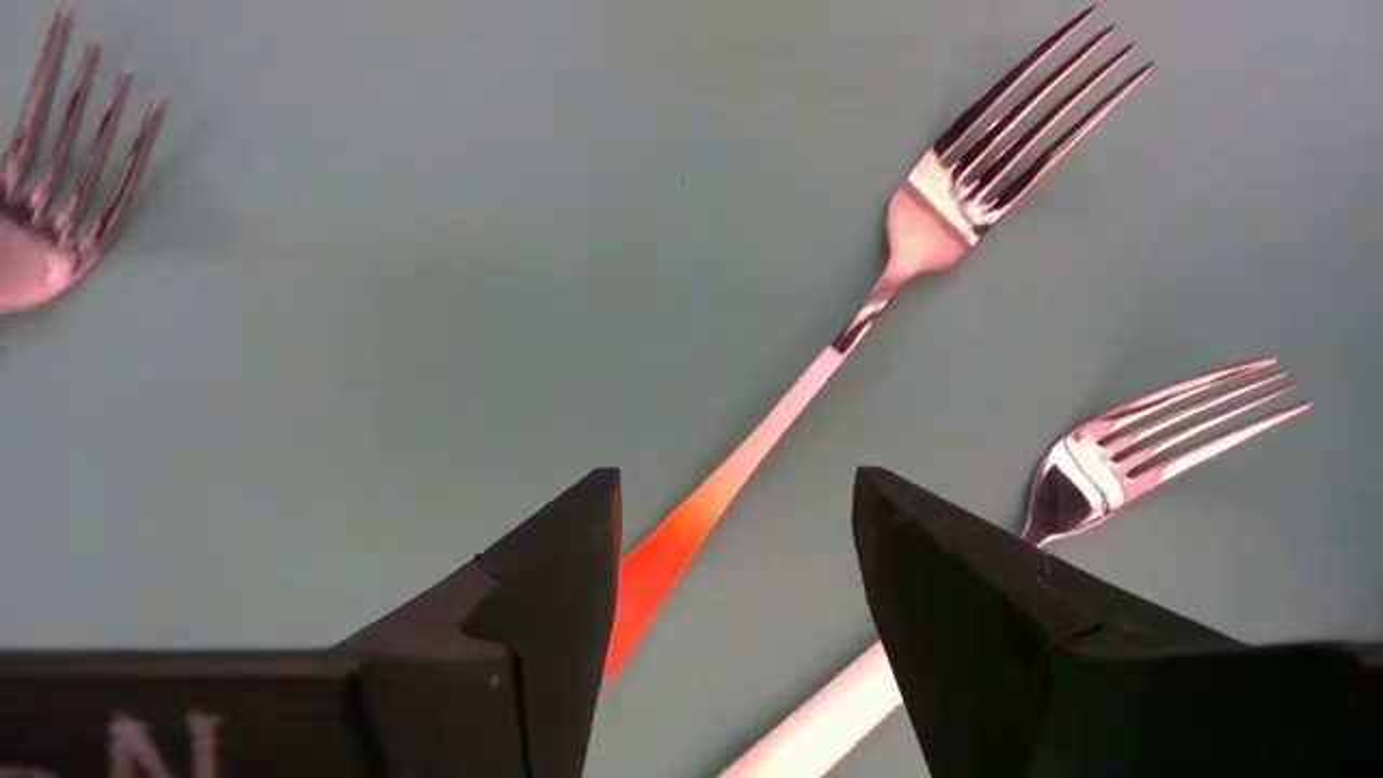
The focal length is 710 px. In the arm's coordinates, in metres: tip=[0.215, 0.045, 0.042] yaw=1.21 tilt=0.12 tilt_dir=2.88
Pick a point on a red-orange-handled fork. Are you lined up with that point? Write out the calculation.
Red-orange-handled fork: pixel (867, 325)
Going straight down, the gripper lands at: (735, 403)
Offset right in the picture ≈ 0.030 m
Offset up in the picture ≈ 0.019 m
Picture right, in the arm's axes = (cos(yaw), sin(yaw)) = (cos(1.21), sin(1.21)) = (0.353, 0.936)
Picture up, in the arm's axes = (-sin(yaw), cos(yaw)) = (-0.936, 0.353)
Move = offset right × picture right + offset up × picture up = 0.030 × (0.353, 0.936) + 0.019 × (-0.936, 0.353) = (-0.007, 0.035) m
Goal = tip + move = (0.215, 0.045) + (-0.007, 0.035) = (0.208, 0.080) m
Distance to move = √((-0.007)² + 0.035²) = 0.036 m
Lined up (within 0.02 m)? 0.036 ≥ 0.02, so no
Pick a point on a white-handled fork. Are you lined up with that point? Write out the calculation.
White-handled fork: pixel (1081, 487)
Going straight down, the gripper lands at: (735, 403)
Offset right in the picture ≈ 0.085 m
Offset up in the picture ≈ -0.020 m
Picture right, in the arm's axes = (cos(yaw), sin(yaw)) = (cos(1.21), sin(1.21)) = (0.353, 0.936)
Picture up, in the arm's axes = (-sin(yaw), cos(yaw)) = (-0.936, 0.353)
Move = offset right × picture right + offset up × picture up = 0.085 × (0.353, 0.936) + (-0.020) × (-0.936, 0.353) = (0.049, 0.073) m
Goal = tip + move = (0.215, 0.045) + (0.049, 0.073) = (0.264, 0.118) m
Distance to move = √(0.049² + 0.073²) = 0.088 m
Lined up (within 0.02 m)? 0.088 ≥ 0.02, so no
